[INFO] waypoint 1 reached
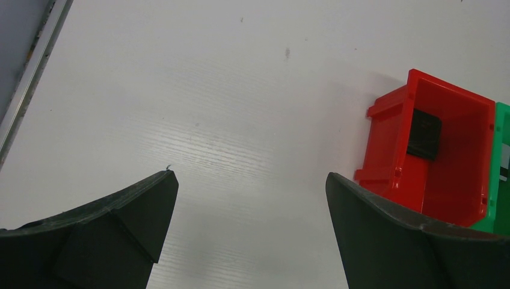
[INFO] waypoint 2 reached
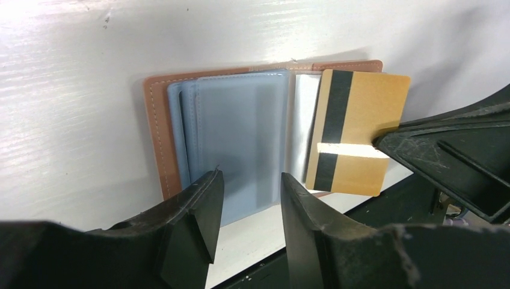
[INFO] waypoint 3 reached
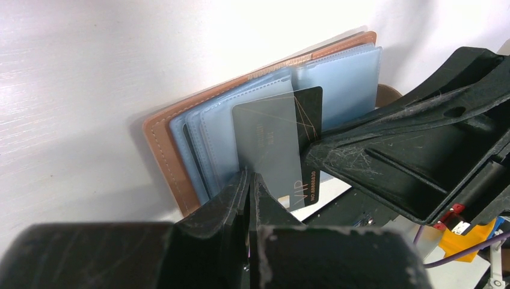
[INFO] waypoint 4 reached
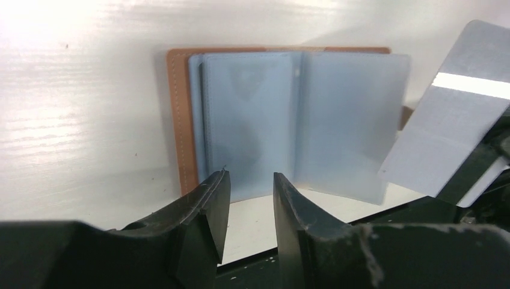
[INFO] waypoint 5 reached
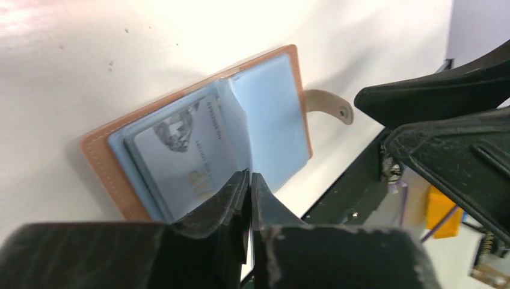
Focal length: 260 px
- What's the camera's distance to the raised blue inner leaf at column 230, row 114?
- 17.1 cm.
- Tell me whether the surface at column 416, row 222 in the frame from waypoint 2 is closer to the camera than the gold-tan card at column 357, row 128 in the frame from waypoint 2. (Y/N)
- N.
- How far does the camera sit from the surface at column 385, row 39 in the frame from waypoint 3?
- 19.5 cm.
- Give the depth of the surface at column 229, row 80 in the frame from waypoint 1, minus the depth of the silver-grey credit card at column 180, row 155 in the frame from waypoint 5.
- 17.3 cm.
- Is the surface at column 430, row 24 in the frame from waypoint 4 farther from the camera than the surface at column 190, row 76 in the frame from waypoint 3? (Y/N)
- Y.
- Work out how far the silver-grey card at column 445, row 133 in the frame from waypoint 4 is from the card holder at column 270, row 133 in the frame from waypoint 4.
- 9.7 cm.
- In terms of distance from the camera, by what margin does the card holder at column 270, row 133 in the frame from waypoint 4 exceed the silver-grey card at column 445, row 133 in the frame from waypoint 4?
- 4.4 cm.
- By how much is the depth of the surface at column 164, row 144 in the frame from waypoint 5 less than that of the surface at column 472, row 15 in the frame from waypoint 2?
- 8.7 cm.
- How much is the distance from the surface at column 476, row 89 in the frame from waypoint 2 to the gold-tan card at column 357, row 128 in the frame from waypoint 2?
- 22.2 cm.
